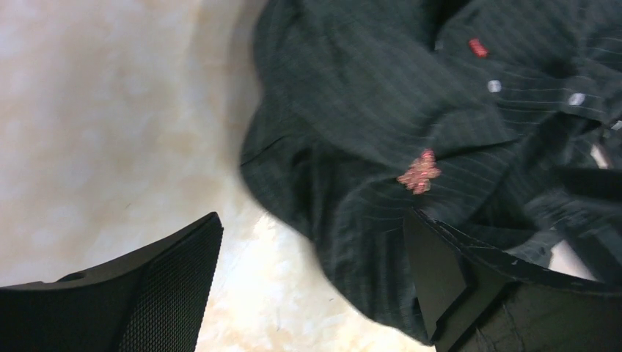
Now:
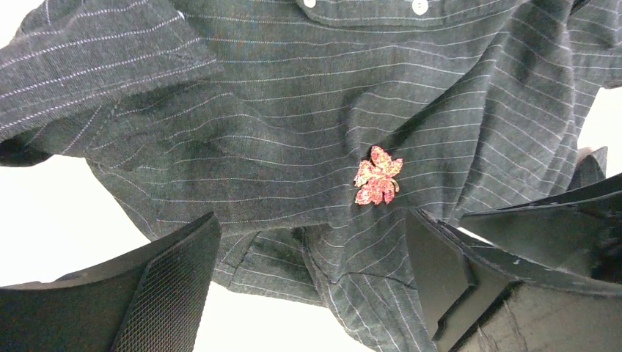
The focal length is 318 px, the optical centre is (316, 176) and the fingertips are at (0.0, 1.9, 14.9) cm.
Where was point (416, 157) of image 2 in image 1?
[450, 174]
